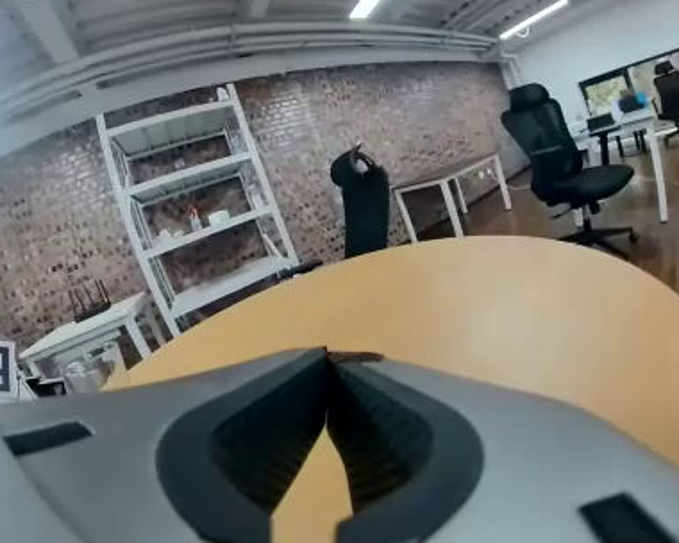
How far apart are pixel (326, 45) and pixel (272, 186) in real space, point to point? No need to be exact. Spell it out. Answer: one hundred sixty-seven centimetres
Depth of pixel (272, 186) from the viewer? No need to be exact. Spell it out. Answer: two hundred forty centimetres
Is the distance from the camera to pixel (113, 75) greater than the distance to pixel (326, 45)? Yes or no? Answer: no
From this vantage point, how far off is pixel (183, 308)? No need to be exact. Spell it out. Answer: one hundred sixty-four centimetres
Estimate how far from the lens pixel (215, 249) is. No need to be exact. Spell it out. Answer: two hundred twenty-four centimetres
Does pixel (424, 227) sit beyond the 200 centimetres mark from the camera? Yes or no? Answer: yes
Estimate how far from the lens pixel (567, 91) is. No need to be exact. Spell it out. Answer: three hundred eighteen centimetres
